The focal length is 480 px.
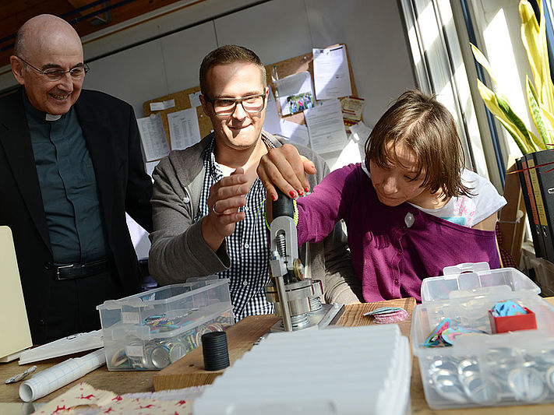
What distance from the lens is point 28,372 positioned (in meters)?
1.07

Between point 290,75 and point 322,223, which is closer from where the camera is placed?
point 322,223

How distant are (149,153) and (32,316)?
221cm

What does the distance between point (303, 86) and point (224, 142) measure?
1843 millimetres

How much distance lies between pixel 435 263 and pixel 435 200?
177 mm

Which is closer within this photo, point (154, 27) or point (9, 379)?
point (9, 379)

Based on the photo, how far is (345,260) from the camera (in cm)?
152

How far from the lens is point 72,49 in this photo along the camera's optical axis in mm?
1814

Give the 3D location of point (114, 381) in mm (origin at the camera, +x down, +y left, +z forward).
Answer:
(334, 311, 925)

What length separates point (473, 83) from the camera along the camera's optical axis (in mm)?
2374

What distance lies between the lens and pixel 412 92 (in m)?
1.41

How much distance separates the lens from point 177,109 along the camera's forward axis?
3.68 m

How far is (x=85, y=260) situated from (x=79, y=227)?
0.41 feet

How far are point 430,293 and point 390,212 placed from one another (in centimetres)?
42

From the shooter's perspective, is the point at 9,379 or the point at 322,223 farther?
the point at 322,223

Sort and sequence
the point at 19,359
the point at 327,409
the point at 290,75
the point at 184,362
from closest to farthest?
the point at 327,409 → the point at 184,362 → the point at 19,359 → the point at 290,75

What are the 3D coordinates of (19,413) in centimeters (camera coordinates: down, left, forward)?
(36, 45, 84)

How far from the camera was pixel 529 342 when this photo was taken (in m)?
0.58

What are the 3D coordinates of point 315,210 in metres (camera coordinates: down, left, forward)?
(0.01, -0.11, 1.37)

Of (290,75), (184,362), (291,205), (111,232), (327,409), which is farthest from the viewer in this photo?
(290,75)

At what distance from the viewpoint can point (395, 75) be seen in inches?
121

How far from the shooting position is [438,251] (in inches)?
53.0

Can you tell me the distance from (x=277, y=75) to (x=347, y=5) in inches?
25.0
